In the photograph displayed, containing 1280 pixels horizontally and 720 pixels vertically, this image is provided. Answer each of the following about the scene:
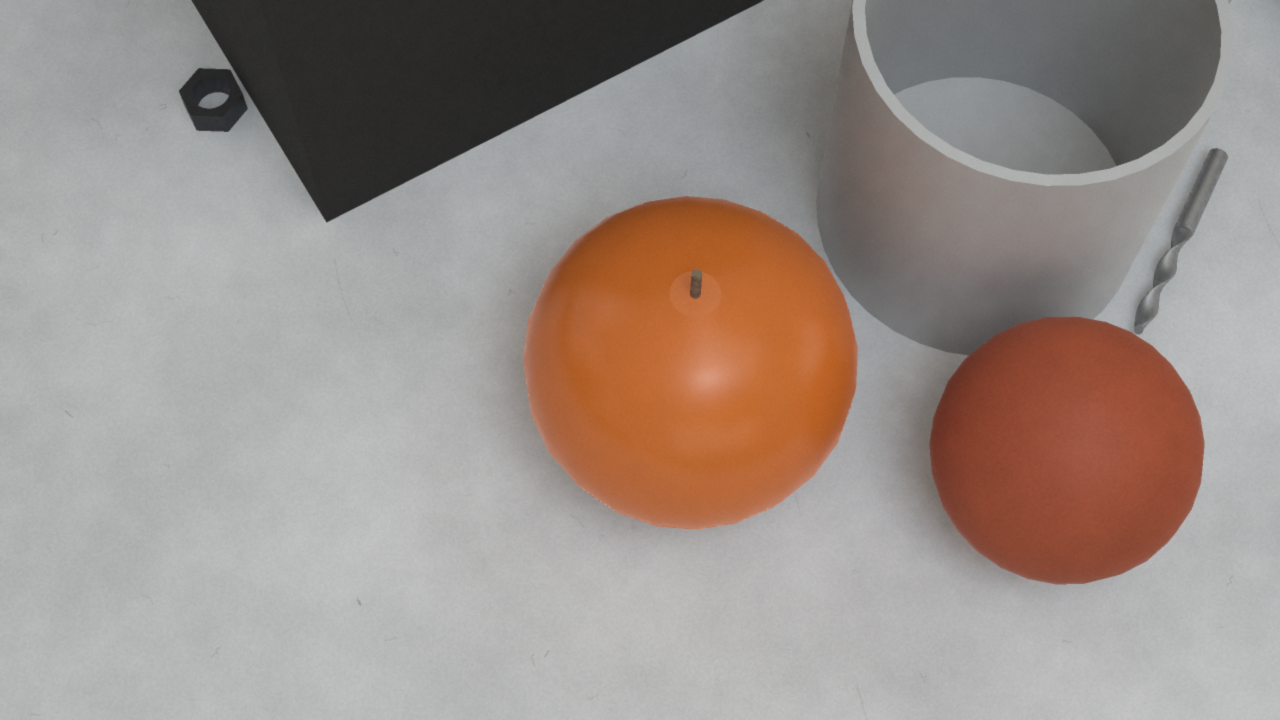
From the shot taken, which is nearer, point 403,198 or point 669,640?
point 669,640

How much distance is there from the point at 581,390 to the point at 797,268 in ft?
0.20

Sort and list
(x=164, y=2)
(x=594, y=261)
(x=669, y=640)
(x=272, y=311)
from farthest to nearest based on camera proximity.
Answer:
(x=164, y=2), (x=272, y=311), (x=669, y=640), (x=594, y=261)

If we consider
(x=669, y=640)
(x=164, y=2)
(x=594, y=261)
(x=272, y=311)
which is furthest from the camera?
(x=164, y=2)

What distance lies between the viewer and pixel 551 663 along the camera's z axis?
48.1 centimetres

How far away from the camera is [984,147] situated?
0.54m

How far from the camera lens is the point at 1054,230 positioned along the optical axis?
0.45 metres

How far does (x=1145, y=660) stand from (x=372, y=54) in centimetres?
25.0

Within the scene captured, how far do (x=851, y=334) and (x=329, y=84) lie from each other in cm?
14.6

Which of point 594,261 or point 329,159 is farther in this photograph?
point 329,159

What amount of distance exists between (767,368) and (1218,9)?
14.0 cm

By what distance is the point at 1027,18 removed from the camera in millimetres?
520

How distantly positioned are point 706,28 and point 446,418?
145 mm

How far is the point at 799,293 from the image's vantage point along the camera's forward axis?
446mm

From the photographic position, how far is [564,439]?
453 mm

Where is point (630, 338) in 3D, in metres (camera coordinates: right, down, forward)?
(-0.002, -0.005, 0.437)

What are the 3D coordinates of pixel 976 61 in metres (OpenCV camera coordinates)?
(0.097, -0.086, 0.542)

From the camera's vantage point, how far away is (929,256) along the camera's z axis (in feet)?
1.56

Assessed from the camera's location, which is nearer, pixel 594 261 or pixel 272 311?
pixel 594 261

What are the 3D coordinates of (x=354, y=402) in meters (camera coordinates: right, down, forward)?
(-0.077, 0.012, 0.511)

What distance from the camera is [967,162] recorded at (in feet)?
1.42

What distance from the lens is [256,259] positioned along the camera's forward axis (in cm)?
52.8

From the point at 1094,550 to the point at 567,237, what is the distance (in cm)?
17.3
